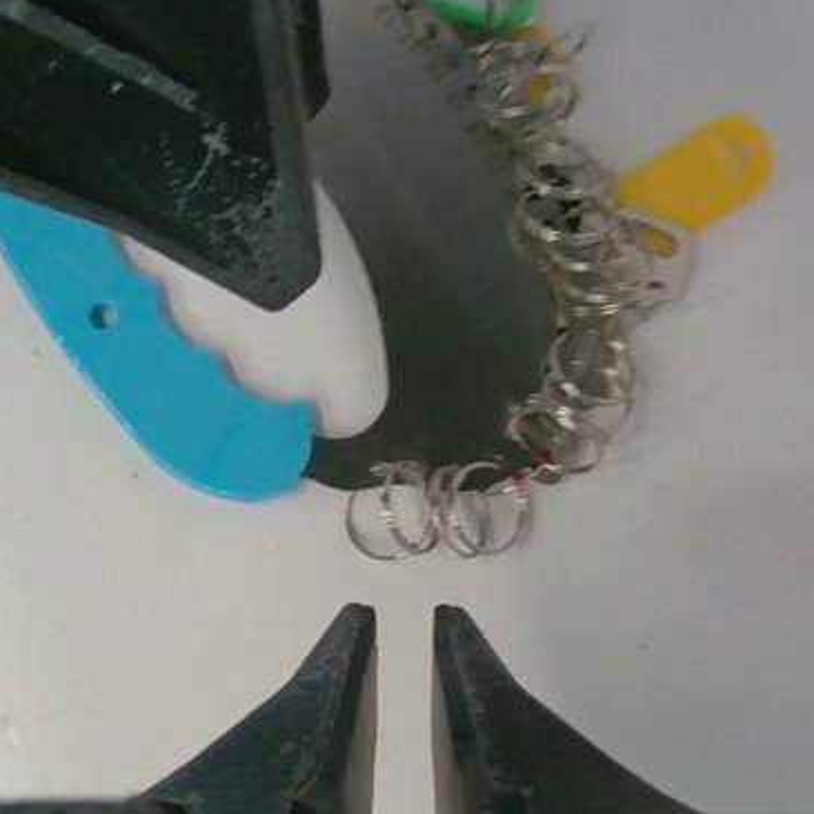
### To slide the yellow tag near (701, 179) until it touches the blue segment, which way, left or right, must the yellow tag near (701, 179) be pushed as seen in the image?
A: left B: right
A

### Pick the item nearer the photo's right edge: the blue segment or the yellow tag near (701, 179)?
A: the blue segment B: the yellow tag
B

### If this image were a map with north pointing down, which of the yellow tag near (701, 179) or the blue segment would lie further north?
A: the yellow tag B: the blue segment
B

